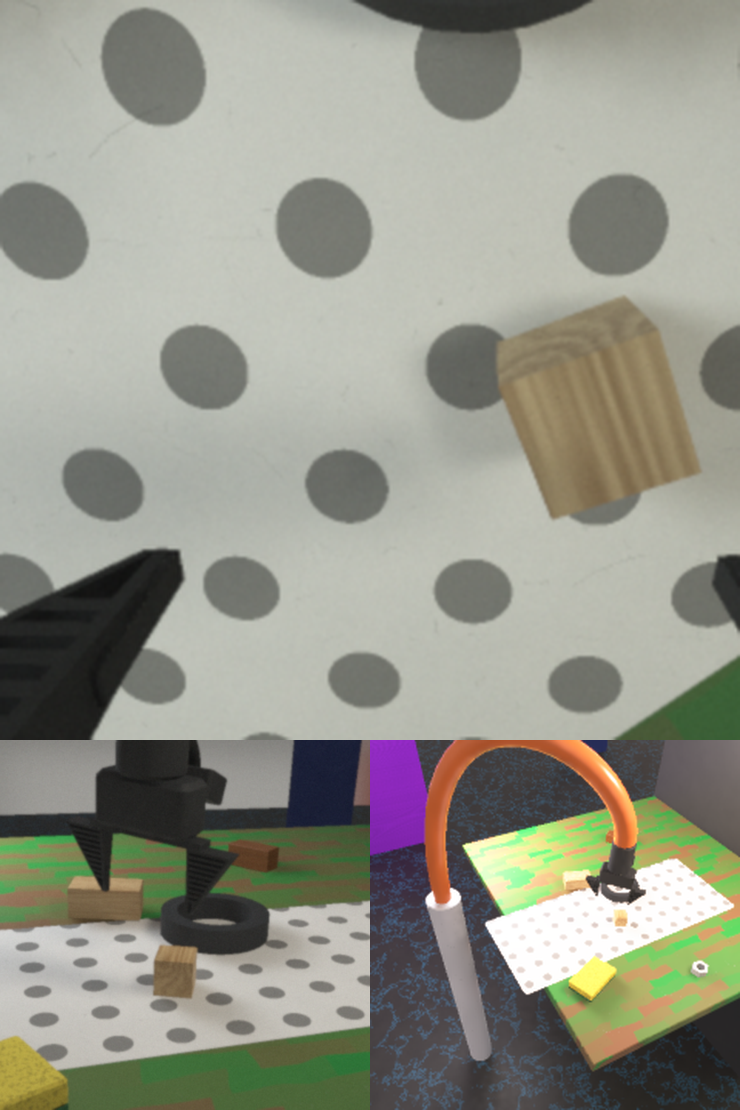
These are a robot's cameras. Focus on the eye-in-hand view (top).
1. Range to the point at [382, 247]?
145 mm.
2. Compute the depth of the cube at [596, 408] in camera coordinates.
116 mm from the camera.
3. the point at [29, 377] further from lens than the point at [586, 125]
Yes.
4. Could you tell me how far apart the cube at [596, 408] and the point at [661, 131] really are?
Roughly 61 mm.
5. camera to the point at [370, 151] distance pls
It's 139 mm away.
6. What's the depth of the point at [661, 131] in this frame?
Around 126 mm.
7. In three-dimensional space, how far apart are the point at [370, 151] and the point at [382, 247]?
Just about 20 mm.
